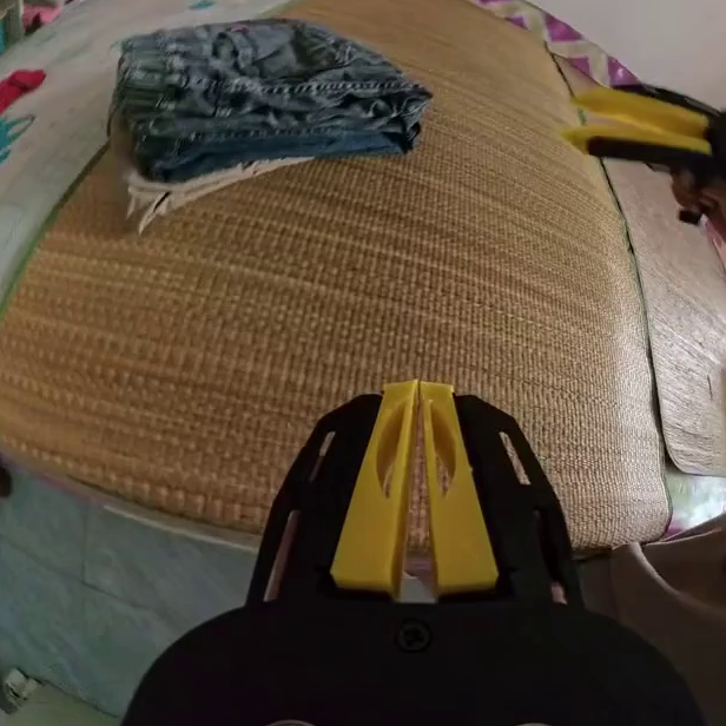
distance to the pale folded garment seen at (172,192) minus distance to pixel (233,435) = 5.7 cm
the woven straw mat seen at (349,277) camera range = 46.7 cm
the pale folded garment seen at (172,192) ↔ the woven straw mat seen at (349,277) distance = 30.3 cm
range pixel (258,525) to pixel (615,230) = 104.7 cm
direct distance pixel (305,295)–pixel (532,361) = 36.4 cm
straight-line distance pixel (711,281) to pixel (233,435) = 190.7 cm
depth order pixel (258,525) vs pixel (615,230) - farther = pixel (615,230)
pixel (583,494) z distance from camera = 43.0 cm
